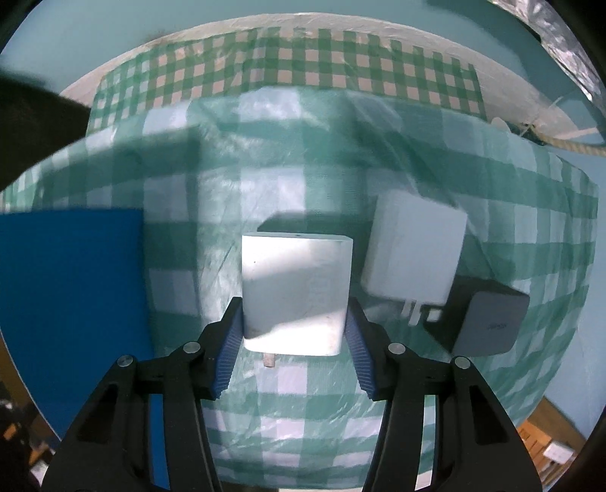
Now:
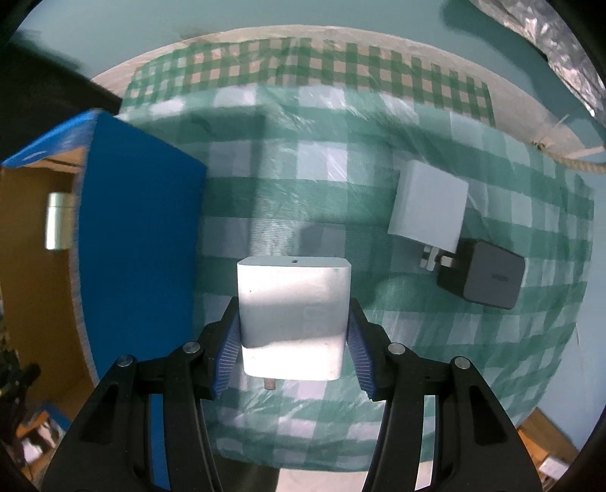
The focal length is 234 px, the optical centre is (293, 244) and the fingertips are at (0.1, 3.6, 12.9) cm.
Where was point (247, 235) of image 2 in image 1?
[195, 289]
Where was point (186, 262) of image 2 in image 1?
[137, 322]
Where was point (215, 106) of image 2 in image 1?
[144, 135]
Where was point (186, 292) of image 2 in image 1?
[145, 347]
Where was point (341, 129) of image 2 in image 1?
[294, 147]
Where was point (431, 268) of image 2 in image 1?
[415, 321]
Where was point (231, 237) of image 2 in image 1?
[180, 291]
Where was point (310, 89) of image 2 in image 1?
[254, 95]
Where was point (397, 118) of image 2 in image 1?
[370, 124]
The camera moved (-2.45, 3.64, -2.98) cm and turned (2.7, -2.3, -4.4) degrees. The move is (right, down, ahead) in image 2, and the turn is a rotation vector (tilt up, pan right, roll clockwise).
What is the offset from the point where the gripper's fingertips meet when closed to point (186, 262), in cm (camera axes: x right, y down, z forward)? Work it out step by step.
In image 1: (137, 322)
Lens distortion: too large to triangulate
Depth ≈ 15.5 cm
Right of the camera ≈ -7.7 cm
Down from the camera ≈ 1.3 cm
From the fingertips = (right, down, depth) − fingertips = (-7.7, 1.3, 15.5) − (0.1, 3.6, 12.9) = (-7.8, -2.3, 2.6) cm
Is that point where the fingertips would close? no
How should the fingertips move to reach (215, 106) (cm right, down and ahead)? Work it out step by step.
In image 1: (144, 135)
Lens distortion: too large to triangulate
Depth ≈ 15.8 cm
Right of the camera ≈ -6.3 cm
Down from the camera ≈ -11.2 cm
From the fingertips = (right, down, depth) − fingertips = (-6.3, -11.2, 15.8) − (0.1, 3.6, 12.9) = (-6.4, -14.8, 2.9) cm
Is that point where the fingertips would close? no
